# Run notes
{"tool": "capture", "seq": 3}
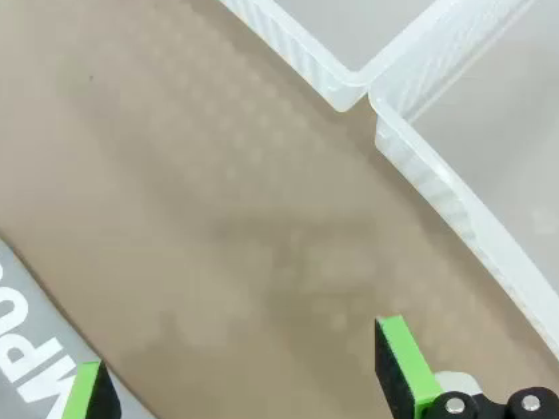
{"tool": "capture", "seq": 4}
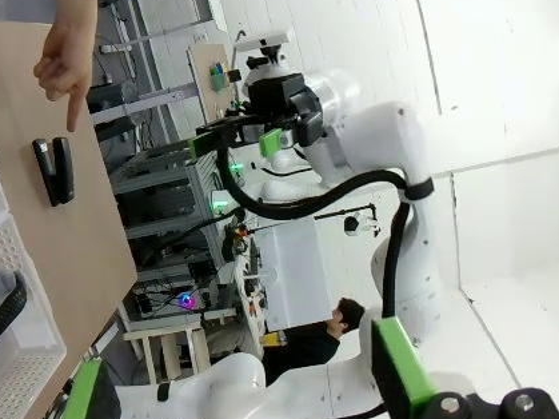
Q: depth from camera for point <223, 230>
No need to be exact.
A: 107 in.
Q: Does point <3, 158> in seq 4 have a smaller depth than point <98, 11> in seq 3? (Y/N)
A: N.
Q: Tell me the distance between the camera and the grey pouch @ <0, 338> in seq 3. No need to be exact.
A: 8 in.
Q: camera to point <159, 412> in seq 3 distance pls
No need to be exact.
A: 9 in.
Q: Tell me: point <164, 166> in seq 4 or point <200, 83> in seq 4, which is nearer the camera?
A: Point <200, 83> in seq 4.
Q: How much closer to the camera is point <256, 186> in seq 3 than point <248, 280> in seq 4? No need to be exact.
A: 99 in.
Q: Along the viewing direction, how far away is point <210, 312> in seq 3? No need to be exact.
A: 10 in.
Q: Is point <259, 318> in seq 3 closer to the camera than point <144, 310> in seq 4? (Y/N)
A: Y.
